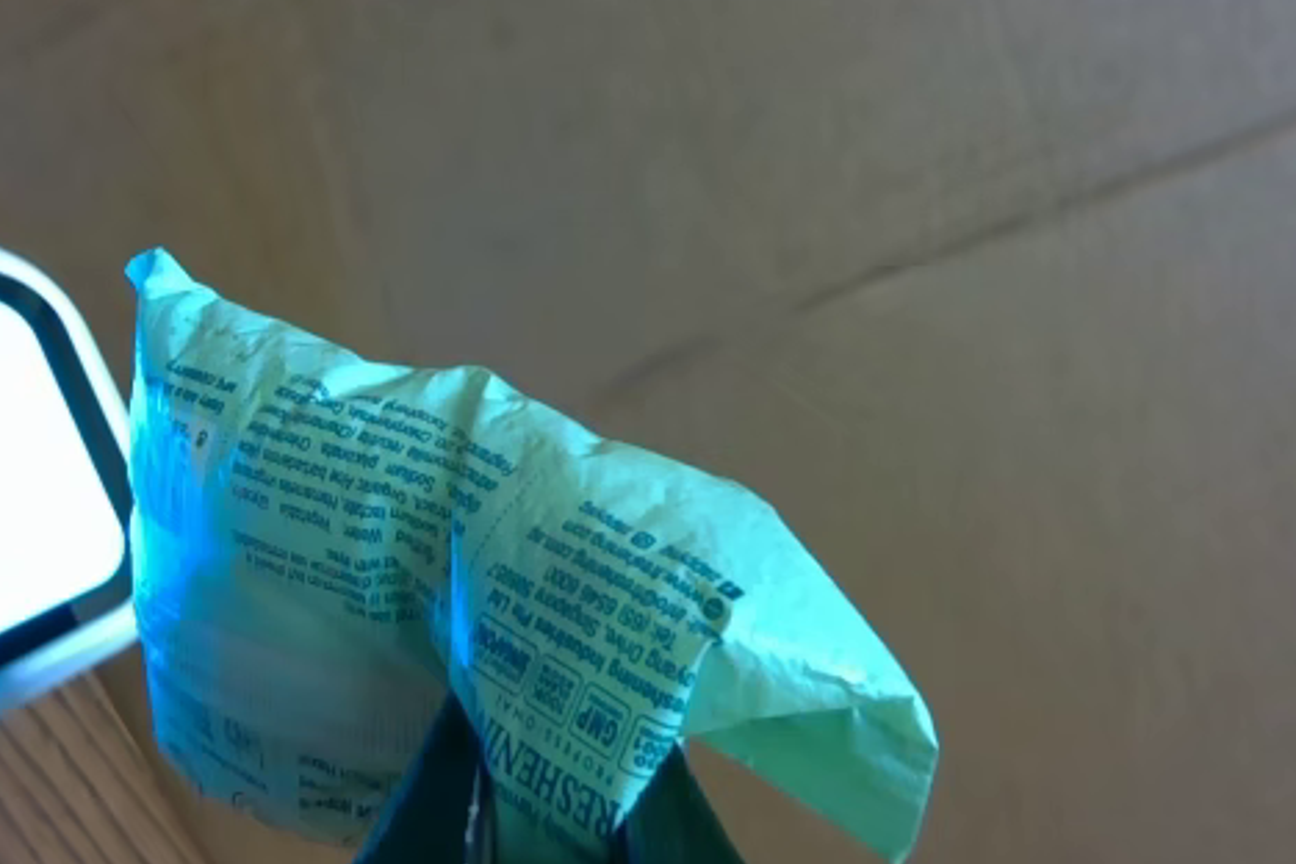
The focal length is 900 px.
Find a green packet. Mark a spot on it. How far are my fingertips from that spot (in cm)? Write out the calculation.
Where the fingertips would meet: at (546, 736), depth ≈ 9.5 cm
Green packet: at (405, 544), depth ≈ 8.9 cm
Forward = object depth - fingertip depth = 8.9 - 9.5 = -0.6 cm
Right of the fingertips ≈ -1.4 cm
Down from the fingertips ≈ -2.1 cm
Total distance = √(forward² + right² + down²) = √((-0.6)² + (-1.4)² + (-2.1)²) = 2.6 cm
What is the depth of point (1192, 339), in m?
0.22
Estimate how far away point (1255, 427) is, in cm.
22.1
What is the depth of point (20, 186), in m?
0.26
